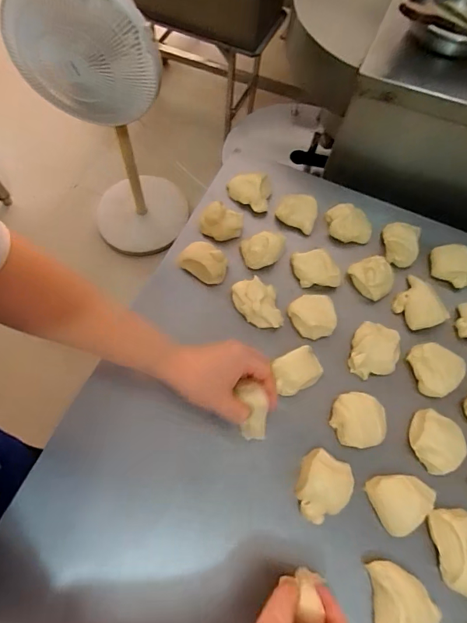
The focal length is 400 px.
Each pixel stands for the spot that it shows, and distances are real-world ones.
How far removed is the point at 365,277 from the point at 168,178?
46.72 inches

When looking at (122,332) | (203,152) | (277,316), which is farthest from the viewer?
(203,152)

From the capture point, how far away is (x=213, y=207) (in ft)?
1.954

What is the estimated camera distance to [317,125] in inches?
41.76

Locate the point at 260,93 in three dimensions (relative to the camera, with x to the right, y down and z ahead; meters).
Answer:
(0.118, -0.970, 1.684)

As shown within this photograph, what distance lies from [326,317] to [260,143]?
0.694 meters

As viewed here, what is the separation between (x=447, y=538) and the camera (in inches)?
18.87

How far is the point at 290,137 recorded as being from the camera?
3.482 feet

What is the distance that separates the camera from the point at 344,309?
0.614m

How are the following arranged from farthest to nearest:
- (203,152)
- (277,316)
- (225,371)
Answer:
(203,152), (277,316), (225,371)

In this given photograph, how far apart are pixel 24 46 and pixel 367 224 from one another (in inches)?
31.49

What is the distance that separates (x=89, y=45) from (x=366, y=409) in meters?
0.832

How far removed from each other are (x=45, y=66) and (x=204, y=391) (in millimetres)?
815

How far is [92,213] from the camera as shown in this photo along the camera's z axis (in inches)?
61.01

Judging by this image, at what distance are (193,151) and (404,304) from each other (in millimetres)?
1210

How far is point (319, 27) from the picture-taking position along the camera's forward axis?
107.4 cm

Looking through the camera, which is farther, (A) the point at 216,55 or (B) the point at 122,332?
(A) the point at 216,55

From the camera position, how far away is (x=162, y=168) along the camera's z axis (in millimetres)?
1554

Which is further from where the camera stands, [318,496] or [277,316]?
[277,316]

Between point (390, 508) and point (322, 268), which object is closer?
point (390, 508)

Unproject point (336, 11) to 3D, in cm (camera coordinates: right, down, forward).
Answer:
(28.3, -82.3, 103.1)

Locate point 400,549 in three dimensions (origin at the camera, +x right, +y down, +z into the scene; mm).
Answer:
(181, 255, 491)

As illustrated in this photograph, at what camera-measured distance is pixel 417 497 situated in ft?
1.619
